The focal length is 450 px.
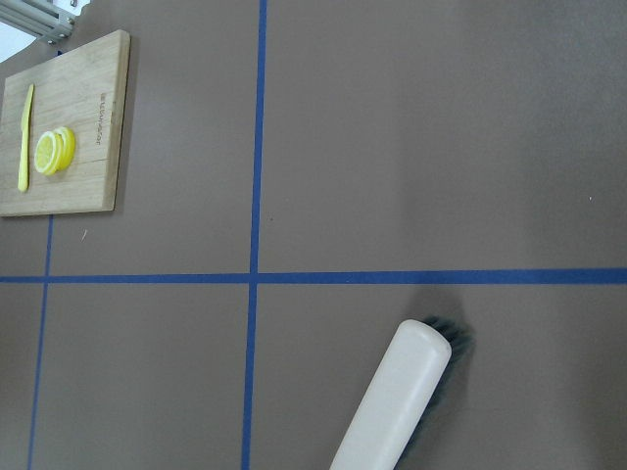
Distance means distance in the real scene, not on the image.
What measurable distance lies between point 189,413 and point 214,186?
23.9cm

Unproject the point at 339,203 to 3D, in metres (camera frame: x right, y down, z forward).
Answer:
(0.022, -0.027, 0.397)

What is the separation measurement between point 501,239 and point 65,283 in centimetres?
57.2

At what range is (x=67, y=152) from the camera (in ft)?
2.024

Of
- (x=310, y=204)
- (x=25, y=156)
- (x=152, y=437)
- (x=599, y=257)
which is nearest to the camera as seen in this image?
(x=599, y=257)

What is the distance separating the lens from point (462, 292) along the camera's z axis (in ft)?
1.085

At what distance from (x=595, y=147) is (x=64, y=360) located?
64.7 cm

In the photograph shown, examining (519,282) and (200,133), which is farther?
(200,133)

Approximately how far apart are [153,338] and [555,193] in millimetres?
429

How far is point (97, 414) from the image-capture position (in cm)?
55.4

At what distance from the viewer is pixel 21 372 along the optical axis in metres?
0.666

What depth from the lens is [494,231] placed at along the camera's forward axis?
1.060ft

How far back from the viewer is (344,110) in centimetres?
40.4

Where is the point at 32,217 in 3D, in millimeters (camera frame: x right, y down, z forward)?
(-435, -24, 698)

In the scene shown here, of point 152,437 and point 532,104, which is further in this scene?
point 152,437

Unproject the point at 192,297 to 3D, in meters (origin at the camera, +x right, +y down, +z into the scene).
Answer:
(-0.131, 0.068, 0.486)

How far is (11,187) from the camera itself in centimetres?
72.0

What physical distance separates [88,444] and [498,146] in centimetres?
57.2

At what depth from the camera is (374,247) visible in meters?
0.373

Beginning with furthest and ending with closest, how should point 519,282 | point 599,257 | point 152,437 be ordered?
point 152,437, point 519,282, point 599,257

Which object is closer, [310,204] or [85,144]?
[310,204]

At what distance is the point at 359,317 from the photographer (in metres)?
0.374

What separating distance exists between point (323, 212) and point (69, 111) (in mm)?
457
